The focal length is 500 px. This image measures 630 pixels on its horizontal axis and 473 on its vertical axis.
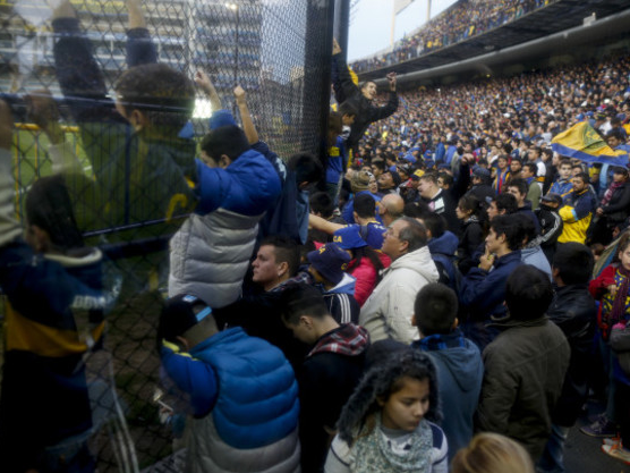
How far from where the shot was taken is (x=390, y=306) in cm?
297

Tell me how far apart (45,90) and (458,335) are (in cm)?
200

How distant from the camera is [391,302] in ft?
9.72

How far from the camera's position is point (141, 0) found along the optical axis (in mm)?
1934

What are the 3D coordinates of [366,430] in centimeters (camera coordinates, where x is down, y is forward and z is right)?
(76, 194, 20)

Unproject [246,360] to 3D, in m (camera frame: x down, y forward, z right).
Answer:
(0.46, 1.89, -0.26)

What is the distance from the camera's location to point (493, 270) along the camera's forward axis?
3.53 meters

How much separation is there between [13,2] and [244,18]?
1.63m

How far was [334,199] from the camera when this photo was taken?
19.0 ft

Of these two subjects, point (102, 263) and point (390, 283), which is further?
point (390, 283)

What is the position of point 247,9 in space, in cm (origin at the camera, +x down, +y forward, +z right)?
(-132, 292, -39)

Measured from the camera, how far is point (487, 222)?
516 centimetres

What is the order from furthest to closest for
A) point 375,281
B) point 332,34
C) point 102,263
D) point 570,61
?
point 570,61 > point 332,34 > point 375,281 > point 102,263

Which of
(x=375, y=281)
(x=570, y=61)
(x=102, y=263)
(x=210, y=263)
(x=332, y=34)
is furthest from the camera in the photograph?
(x=570, y=61)

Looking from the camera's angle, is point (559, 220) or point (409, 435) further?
point (559, 220)

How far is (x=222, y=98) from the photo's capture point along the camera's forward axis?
110 inches

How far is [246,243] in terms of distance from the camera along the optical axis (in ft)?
7.37

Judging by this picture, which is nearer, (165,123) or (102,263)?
(102,263)

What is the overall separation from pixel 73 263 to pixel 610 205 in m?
6.78

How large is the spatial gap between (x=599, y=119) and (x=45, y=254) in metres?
15.2

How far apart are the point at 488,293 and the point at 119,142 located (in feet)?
8.60

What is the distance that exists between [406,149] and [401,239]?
17.6 m

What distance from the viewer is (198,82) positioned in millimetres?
2425
